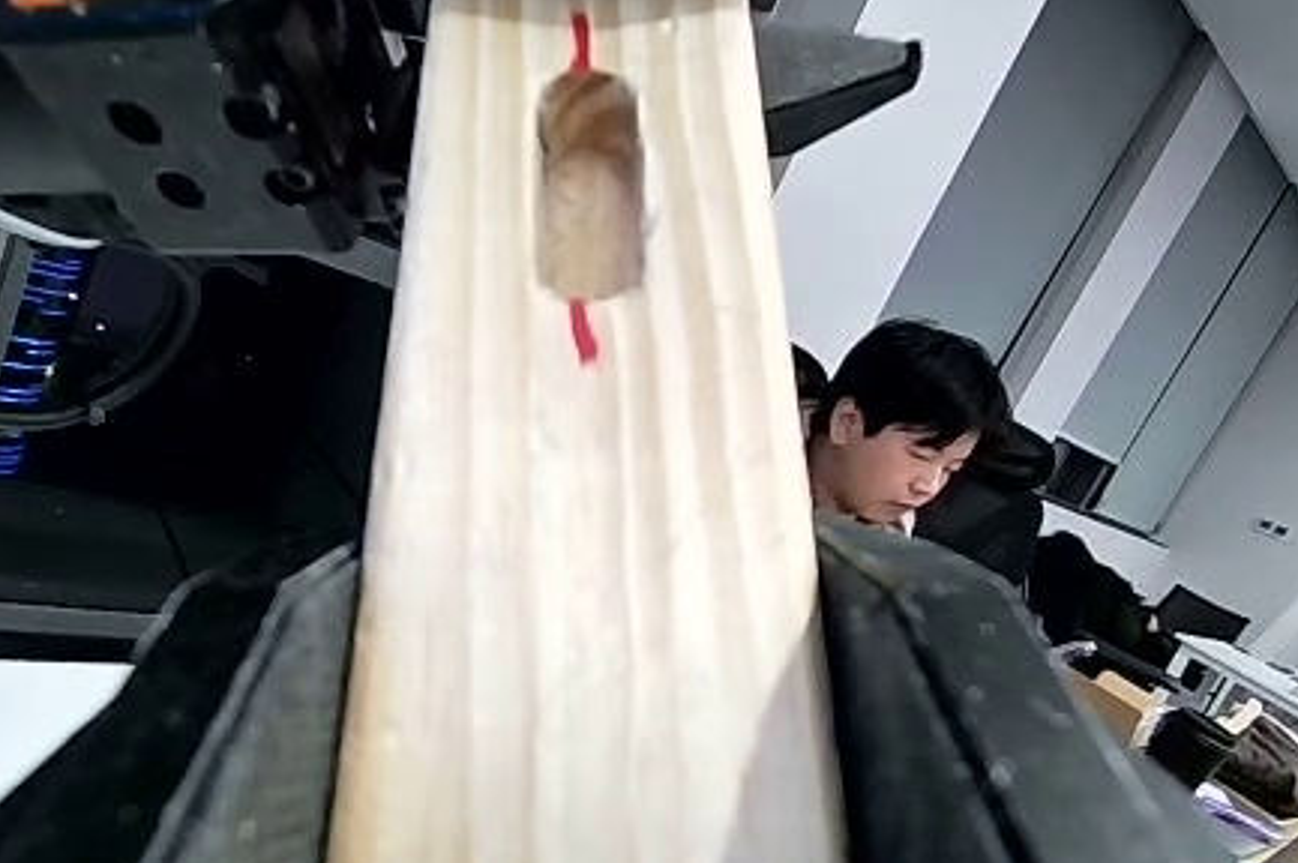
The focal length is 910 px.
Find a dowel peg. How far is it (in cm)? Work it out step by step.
Location: (586, 187)
Opposite edges: (541, 185), (643, 185)
Size in pixels = 643 - 541 = 102 px
Real size ≈ 1.1 cm
Depth = focal length · real size / size in pixels = 910 · 1.1 / 102 = 9.8 cm
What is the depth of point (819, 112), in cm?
13.0
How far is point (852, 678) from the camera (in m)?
0.07
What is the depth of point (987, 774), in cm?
5.5
